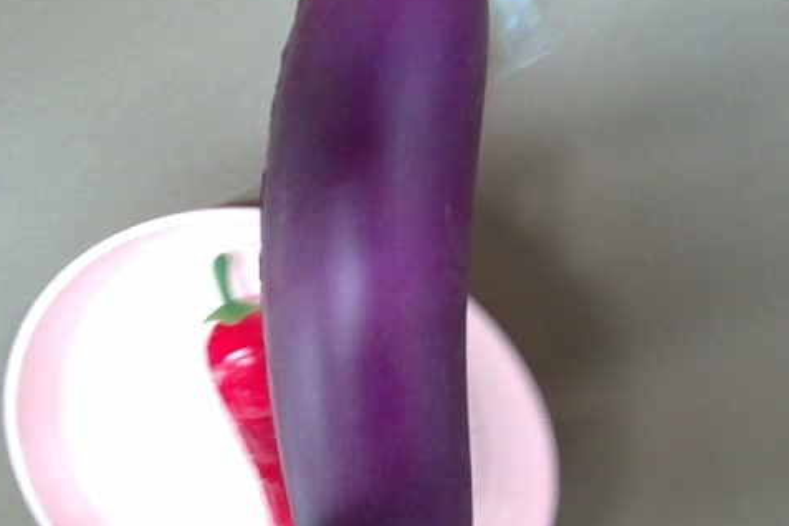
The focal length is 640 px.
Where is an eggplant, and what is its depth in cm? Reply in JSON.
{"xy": [377, 100], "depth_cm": 9.2}
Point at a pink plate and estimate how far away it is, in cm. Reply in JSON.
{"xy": [131, 468], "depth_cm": 25.0}
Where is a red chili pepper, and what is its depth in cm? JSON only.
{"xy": [235, 341], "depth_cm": 22.3}
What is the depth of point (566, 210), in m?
0.208
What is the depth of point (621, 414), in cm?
23.6
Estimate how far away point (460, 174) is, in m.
0.101
